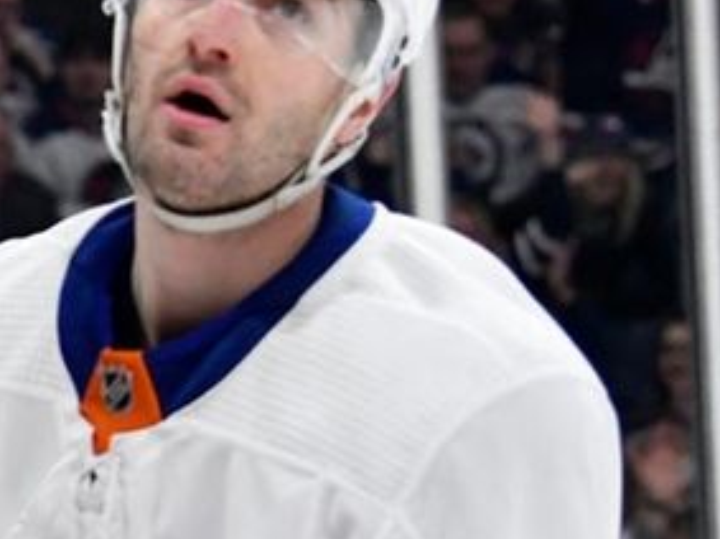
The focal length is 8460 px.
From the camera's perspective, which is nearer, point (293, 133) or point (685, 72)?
point (293, 133)

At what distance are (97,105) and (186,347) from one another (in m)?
5.79

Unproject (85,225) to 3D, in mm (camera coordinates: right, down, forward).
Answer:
(-151, -24, 4639)

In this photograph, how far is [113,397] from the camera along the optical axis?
4.40 metres

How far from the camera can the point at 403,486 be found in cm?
418

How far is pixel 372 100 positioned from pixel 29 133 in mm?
5629

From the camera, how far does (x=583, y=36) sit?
34.9 feet

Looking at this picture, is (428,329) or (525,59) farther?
(525,59)

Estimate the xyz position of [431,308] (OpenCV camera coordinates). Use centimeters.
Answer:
(4, 2, 435)

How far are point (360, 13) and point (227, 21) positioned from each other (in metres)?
0.11

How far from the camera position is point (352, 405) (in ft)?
14.0

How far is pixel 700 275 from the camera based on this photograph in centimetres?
1053

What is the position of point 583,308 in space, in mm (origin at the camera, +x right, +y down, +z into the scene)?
(281, 49, 10611)

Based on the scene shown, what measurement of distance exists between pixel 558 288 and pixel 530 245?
0.26 ft

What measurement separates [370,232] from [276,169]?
139 mm

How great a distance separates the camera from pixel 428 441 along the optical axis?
420 cm

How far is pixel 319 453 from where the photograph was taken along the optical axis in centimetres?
424

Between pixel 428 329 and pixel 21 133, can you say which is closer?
pixel 428 329

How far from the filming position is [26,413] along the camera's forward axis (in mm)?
4497

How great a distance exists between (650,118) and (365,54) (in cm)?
621

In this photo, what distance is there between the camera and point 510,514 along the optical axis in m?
4.17
